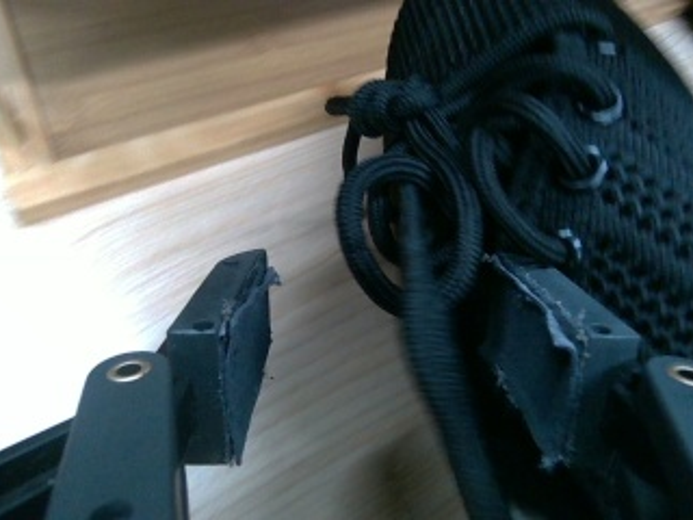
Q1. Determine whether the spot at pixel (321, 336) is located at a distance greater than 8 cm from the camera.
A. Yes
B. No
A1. A.

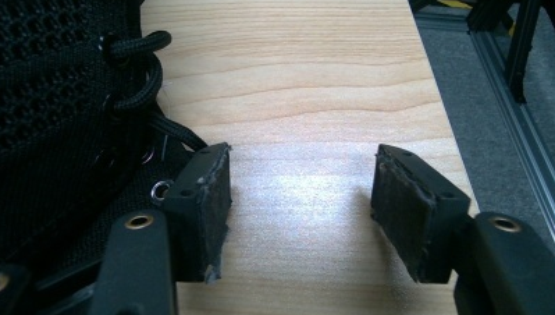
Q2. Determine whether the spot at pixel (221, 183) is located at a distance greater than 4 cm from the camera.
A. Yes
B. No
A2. A.

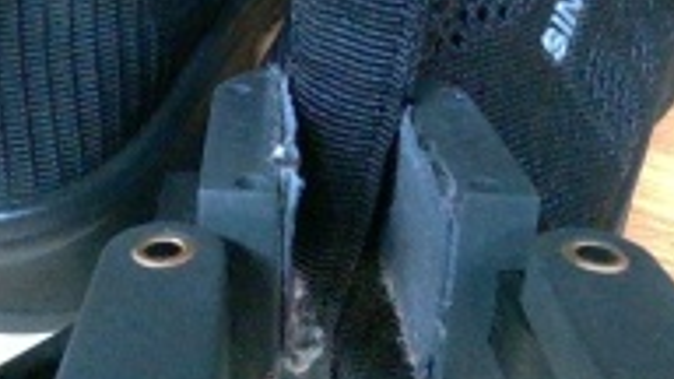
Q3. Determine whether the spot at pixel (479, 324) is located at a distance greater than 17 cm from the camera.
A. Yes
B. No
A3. B.

